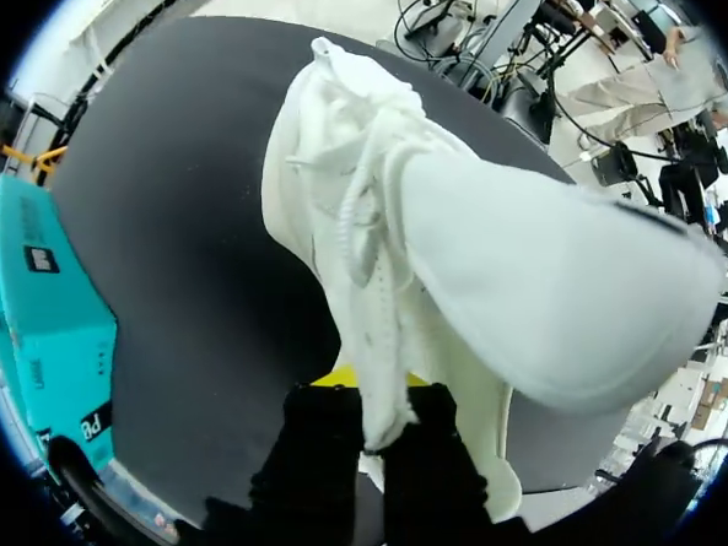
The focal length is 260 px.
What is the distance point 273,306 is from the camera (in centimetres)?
19.8

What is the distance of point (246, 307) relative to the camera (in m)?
0.197

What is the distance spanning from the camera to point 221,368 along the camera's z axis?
19.4 cm

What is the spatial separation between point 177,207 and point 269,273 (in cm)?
11.8

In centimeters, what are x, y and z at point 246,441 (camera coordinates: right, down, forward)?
(-11.6, 16.5, 19.4)

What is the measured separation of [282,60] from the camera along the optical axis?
20.0 centimetres

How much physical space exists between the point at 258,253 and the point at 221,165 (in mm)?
93

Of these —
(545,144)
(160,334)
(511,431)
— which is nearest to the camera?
(160,334)

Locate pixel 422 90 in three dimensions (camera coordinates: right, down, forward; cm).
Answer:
(5.9, -18.6, 21.0)

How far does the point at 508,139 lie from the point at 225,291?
31.4cm

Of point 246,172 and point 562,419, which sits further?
point 562,419

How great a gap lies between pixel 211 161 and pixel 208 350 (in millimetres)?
173

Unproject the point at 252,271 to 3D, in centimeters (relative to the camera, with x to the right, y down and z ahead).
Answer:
(-9.1, -0.1, 19.7)

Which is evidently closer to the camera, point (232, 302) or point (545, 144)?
point (232, 302)

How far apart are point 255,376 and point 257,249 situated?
0.108 m

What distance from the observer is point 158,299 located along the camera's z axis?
191mm

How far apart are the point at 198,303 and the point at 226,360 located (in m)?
0.055

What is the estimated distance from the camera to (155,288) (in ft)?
0.624

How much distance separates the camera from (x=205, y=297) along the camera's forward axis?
0.637 feet

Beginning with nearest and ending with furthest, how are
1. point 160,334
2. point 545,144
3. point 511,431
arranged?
point 160,334 < point 511,431 < point 545,144

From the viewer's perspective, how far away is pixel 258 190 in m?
0.198

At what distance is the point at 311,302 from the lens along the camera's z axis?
0.200m
